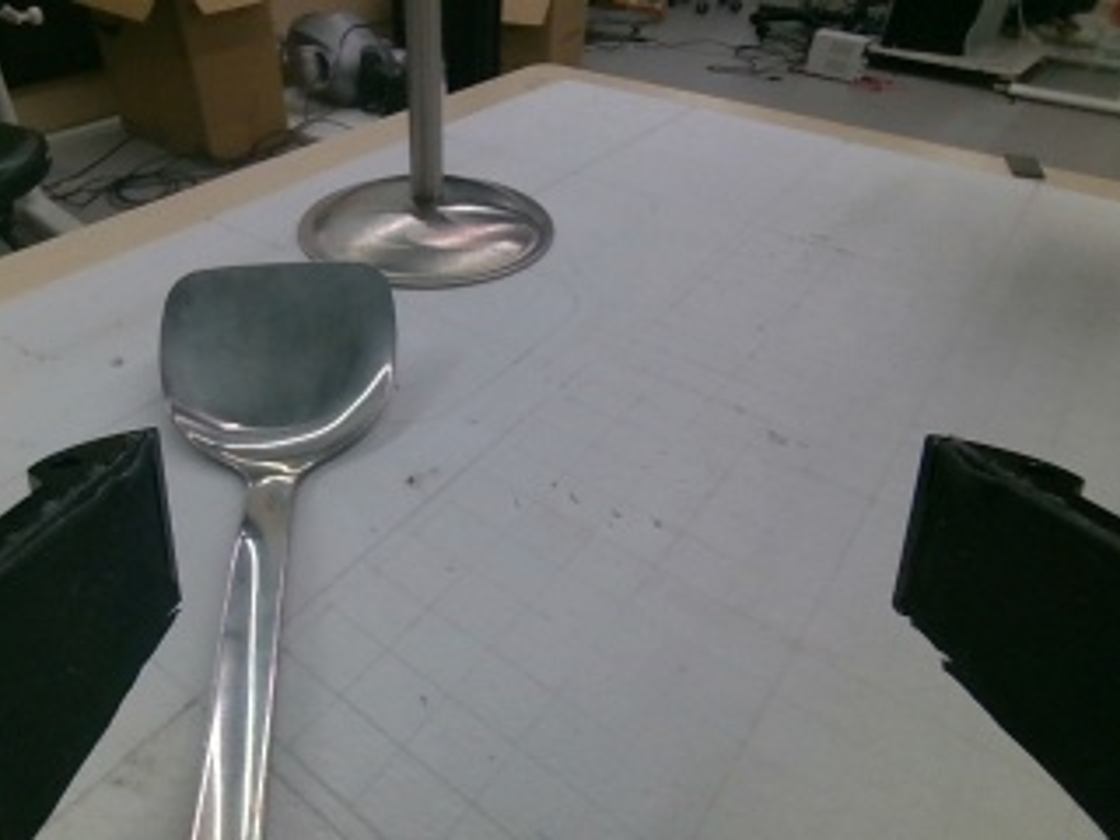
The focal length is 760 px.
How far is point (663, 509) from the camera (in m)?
0.268
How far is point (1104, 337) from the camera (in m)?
0.367
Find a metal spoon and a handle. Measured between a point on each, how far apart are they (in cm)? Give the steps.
Metal spoon: pixel (274, 330), depth: about 30.6 cm
Handle: pixel (232, 771), depth: about 19.0 cm
Gap in the image plane: about 12.6 cm
Depth gap = 30.6 - 19.0 = 11.6 cm
Total distance = sqrt(gap in the image plane^2 + depth gap^2) = sqrt(12.6^2 + 11.6^2) = 17.1 cm
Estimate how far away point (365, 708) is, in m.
0.205
